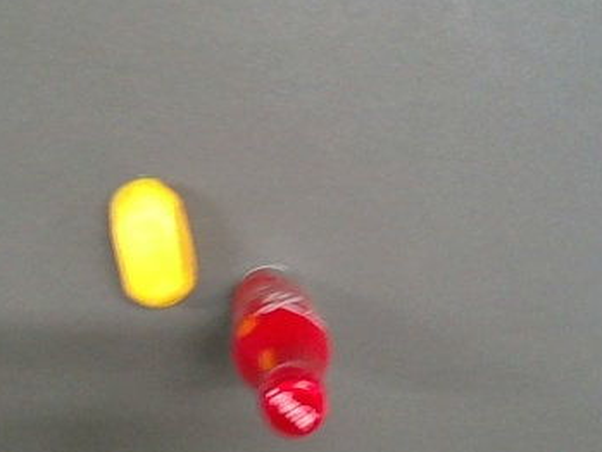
Please tell me the depth of the surface at x=194, y=254 as seen from the camera. (in millimeters)
=> That's 435 mm.
Is it the surface at x=218, y=445 or the surface at x=125, y=252 that's farther from the camera?
=> The farther one is the surface at x=218, y=445.
Estimate depth: the surface at x=466, y=345. (in millimeters)
=> The surface at x=466, y=345 sits about 478 mm away.
Please report the distance between the lens and the surface at x=359, y=43. (in millimeters)
=> The camera is 441 mm from the surface at x=359, y=43.
Which lies at the greater depth: the surface at x=407, y=271 or the surface at x=301, y=313?
=> The farther one is the surface at x=407, y=271.
Please compute the straight-line distance between the surface at x=359, y=43 and the surface at x=218, y=445. (in millimeters)
=> 292 mm
